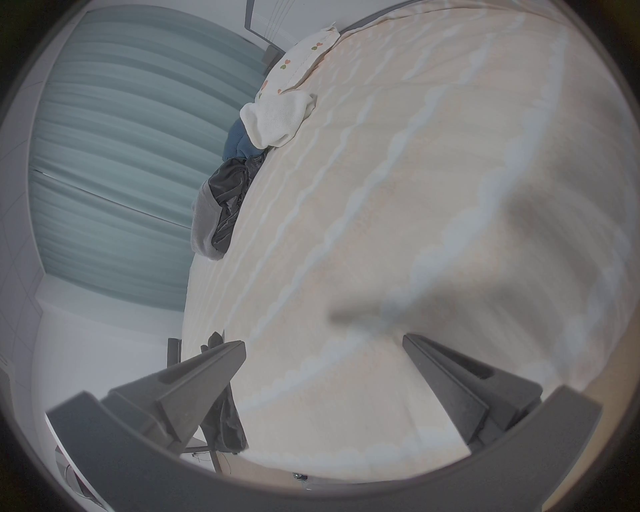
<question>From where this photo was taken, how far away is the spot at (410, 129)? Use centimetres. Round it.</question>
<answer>11 centimetres</answer>
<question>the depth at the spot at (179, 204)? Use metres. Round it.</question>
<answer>1.31 metres</answer>
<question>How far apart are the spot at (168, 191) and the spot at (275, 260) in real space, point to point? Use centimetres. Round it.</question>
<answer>174 centimetres</answer>
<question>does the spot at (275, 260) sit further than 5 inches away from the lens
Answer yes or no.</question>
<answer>yes</answer>
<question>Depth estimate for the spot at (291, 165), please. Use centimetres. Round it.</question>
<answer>25 centimetres</answer>
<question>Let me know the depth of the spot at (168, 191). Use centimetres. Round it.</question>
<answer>118 centimetres</answer>
